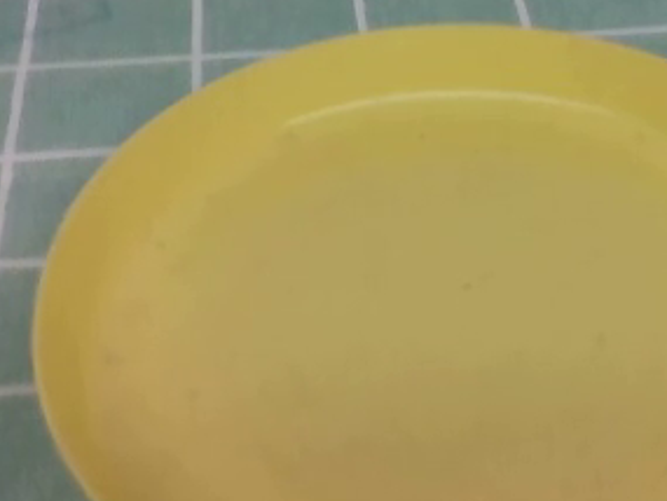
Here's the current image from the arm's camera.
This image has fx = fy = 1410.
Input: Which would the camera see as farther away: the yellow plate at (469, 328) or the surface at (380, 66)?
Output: surface at (380, 66)
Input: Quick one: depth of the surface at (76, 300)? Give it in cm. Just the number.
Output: 32.0
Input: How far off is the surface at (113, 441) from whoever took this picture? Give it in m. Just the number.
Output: 0.297
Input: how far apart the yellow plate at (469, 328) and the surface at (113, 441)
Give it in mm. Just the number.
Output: 83
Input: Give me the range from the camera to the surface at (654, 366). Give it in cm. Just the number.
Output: 31.4
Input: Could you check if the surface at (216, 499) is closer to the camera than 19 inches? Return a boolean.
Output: True
